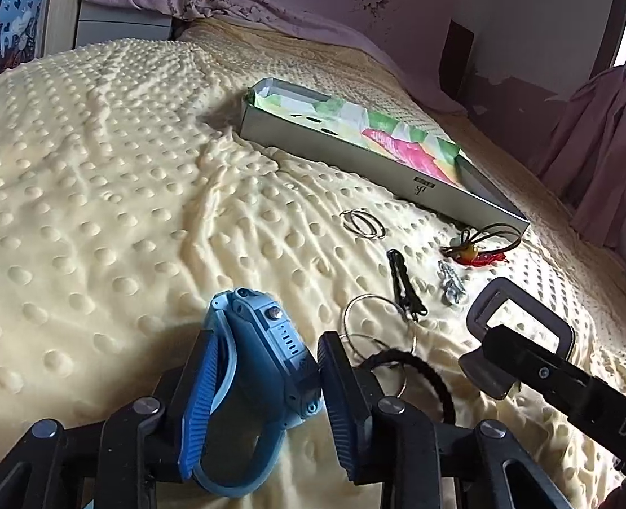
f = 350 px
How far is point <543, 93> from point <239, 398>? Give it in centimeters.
roughly 165.4 cm

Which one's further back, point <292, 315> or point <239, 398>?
That would be point <292, 315>.

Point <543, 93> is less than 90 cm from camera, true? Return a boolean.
False

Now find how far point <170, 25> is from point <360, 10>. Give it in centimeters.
About 92.1 cm, straight-line.

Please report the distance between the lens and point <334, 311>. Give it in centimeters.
It's about 18.3 cm away.

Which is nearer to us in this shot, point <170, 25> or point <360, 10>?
Going with point <170, 25>.

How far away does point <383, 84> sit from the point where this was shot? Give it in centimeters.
About 111.2 cm from the camera.

